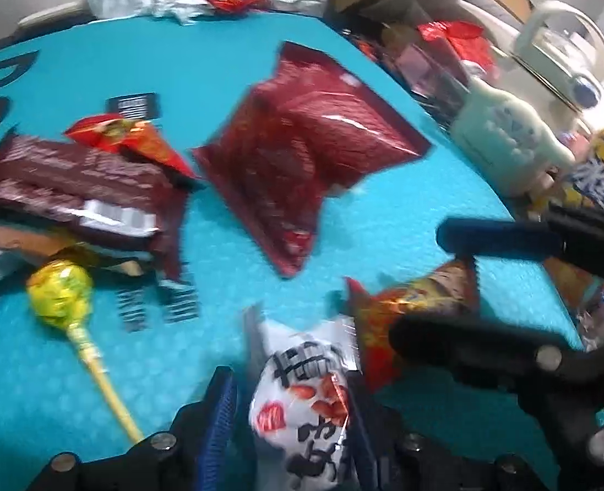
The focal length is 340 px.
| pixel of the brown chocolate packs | <83, 194> |
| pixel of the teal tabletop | <177, 56> |
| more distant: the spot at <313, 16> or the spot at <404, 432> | The spot at <313, 16> |
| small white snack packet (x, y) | <303, 414> |
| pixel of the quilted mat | No quilted mat visible |
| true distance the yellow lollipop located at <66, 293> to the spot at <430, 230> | 19.4 cm |
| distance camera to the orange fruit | Not in frame |
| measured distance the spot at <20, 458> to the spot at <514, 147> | 34.6 cm |
